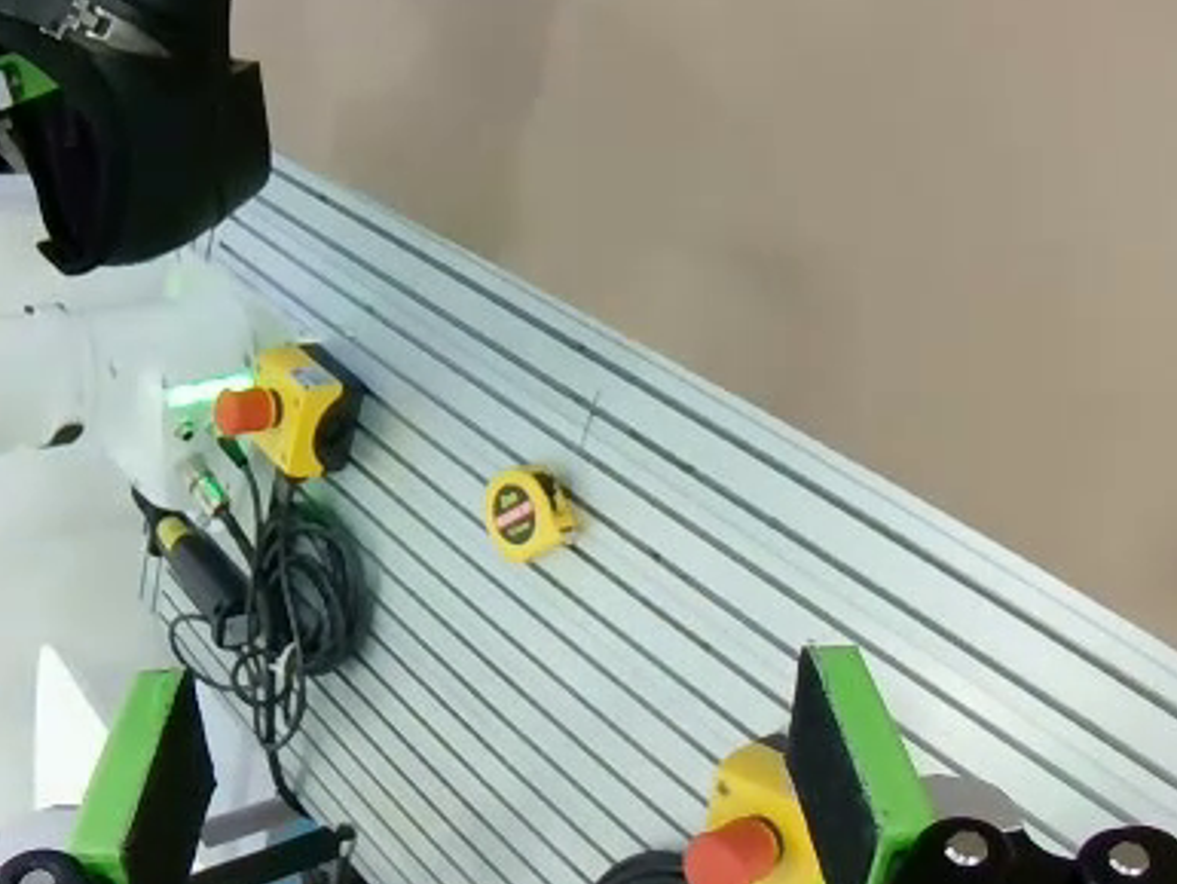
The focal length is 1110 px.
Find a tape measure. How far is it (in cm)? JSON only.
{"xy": [527, 506], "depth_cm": 70.3}
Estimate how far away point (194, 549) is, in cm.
102.6
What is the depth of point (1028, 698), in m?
0.477
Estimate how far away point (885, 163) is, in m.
0.384
